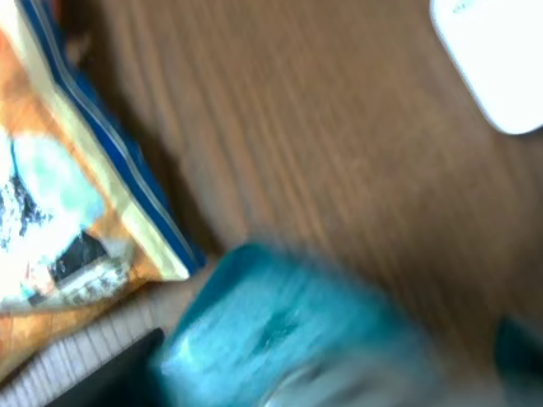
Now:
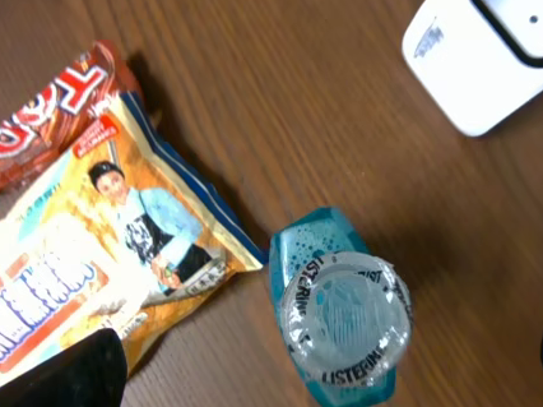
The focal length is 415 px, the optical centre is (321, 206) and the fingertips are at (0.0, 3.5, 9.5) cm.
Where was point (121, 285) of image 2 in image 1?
out of view
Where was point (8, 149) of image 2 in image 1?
out of view
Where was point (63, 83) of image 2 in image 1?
out of view
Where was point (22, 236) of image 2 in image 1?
out of view
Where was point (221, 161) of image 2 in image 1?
[162, 117]
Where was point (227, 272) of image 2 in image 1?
[131, 280]
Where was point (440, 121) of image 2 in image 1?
[468, 109]
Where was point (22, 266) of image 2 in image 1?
out of view
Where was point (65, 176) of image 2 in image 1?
out of view
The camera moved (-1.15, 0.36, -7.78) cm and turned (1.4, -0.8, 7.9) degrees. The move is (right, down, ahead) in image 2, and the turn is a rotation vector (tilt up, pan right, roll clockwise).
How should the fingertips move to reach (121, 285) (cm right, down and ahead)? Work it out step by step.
Same point in image 1: out of view, so can't triangulate
Estimated depth ≈ 22.1 cm
Right of the camera = (x − centre x) × depth / focal length = (121 − 321) × 22.1 / 415 = -10.7 cm
Down from the camera = (y − centre y) × depth / focal length = (285 − 206) × 22.1 / 415 = 4.2 cm
Offset = (right, down, depth) − fingertips = (-10.7, 4.2, 22.1) − (0.0, 3.5, 9.5) = (-10.7, 0.7, 12.6) cm
Is that point where the fingertips would close? no
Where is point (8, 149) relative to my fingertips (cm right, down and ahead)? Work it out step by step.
Same point in image 1: out of view, so can't triangulate
Estimated depth ≈ 25.0 cm
Right of the camera ≈ -19.1 cm
Down from the camera ≈ -3.4 cm
Offset = (right, down, depth) − fingertips = (-19.1, -3.4, 25.0) − (0.0, 3.5, 9.5) = (-19.1, -6.9, 15.5) cm
Is that point where the fingertips would close? no
